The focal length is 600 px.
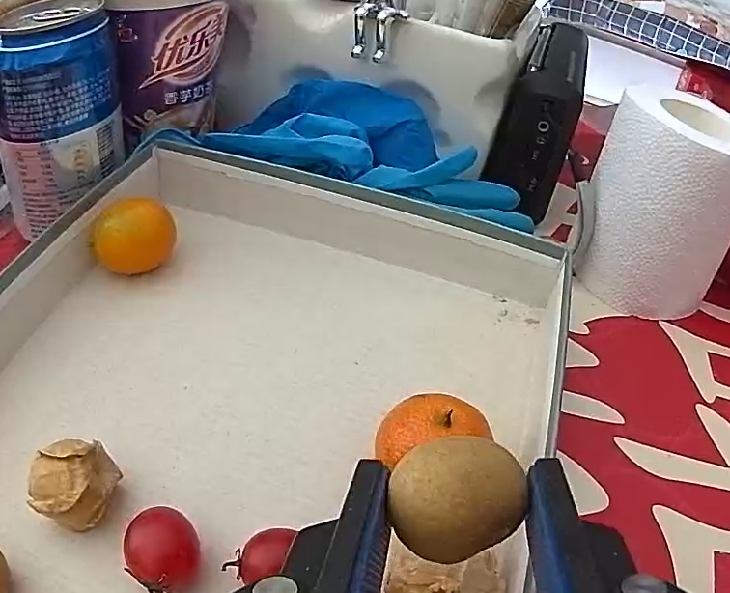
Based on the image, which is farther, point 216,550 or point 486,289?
point 486,289

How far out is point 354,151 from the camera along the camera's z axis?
259 mm

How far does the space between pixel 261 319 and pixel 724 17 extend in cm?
169.8

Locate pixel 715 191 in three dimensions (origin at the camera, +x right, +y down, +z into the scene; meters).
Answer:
(0.148, -0.047, 0.220)

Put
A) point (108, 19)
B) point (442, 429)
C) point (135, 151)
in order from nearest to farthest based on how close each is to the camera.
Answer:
1. point (442, 429)
2. point (108, 19)
3. point (135, 151)

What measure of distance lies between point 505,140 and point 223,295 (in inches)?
6.35

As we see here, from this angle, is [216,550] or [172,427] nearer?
[216,550]

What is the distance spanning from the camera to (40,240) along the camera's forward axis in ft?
0.708

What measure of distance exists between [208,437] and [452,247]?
13.3 cm

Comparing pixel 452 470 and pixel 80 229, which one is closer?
pixel 452 470

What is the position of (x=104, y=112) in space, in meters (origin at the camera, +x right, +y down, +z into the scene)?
(-0.119, -0.082, 0.241)

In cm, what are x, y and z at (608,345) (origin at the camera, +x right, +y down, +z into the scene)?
(11.2, 2.2, 25.7)

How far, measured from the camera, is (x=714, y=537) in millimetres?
182

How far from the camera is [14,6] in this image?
292 mm

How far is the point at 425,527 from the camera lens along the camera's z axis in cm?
10.2

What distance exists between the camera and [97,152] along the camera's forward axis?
0.247m

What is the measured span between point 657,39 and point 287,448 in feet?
5.050

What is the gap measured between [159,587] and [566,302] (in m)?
0.171

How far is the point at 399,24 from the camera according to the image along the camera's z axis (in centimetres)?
27.1

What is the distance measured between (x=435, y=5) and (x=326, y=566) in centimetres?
26.5

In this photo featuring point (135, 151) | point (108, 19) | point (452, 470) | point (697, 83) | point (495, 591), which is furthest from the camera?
point (697, 83)

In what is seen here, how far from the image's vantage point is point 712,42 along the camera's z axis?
4.108ft

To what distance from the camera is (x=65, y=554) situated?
15.7cm
